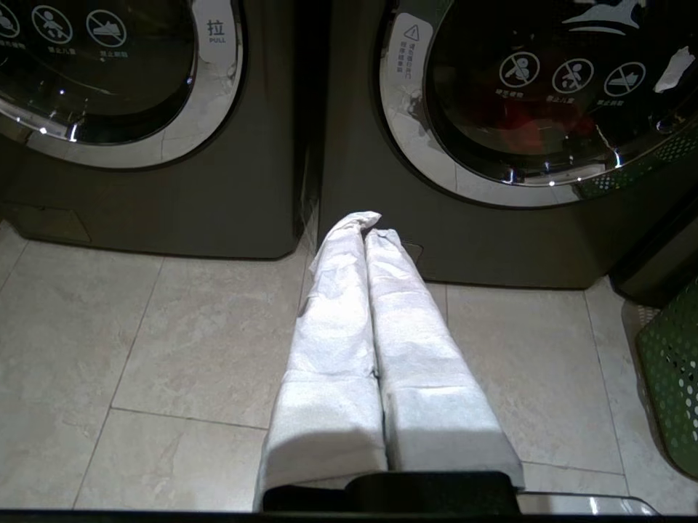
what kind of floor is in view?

Light beige tile floor

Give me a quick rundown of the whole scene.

Two dark front-loading machines with round doors stand side by side on a light tiled floor. A gripper with two long fingers wrapped in white material points toward them from the bottom of the view. Part of a green perforated basket shows at the right edge.

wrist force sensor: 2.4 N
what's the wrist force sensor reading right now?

The wrist force sensor reads 2.4 N.

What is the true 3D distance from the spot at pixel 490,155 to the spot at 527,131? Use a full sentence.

A string stretched from the spot at pixel 490,155 to the spot at 527,131 would measure 7.1cm.

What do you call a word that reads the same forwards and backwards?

A word that reads the same both ways is called a palindrome.

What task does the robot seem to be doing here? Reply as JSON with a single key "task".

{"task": "doing laundry with front-loading machines"}

